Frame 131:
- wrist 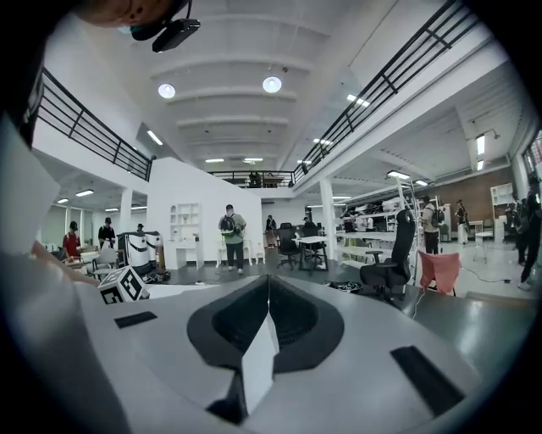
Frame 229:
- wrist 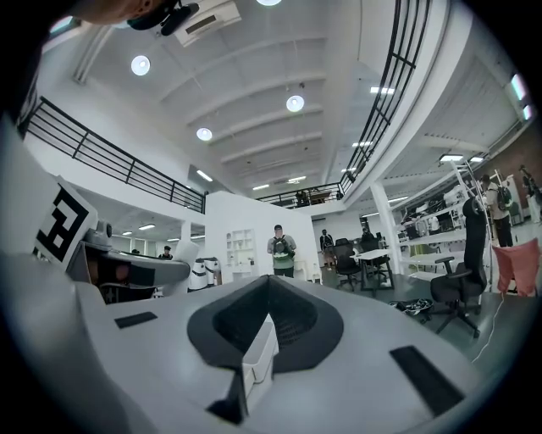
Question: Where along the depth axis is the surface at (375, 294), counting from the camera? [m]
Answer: 1.65

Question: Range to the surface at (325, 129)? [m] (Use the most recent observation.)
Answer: 4.74

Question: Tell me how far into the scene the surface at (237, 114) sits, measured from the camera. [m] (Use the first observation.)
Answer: 4.68

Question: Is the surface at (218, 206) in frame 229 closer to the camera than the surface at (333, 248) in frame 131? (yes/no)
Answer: no

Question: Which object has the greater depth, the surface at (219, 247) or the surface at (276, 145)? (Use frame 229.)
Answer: surface at (276, 145)

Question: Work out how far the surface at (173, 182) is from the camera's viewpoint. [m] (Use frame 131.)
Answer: 3.34

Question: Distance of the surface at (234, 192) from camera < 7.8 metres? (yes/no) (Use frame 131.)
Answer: yes

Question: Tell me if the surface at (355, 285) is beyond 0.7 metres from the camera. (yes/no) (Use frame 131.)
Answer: yes

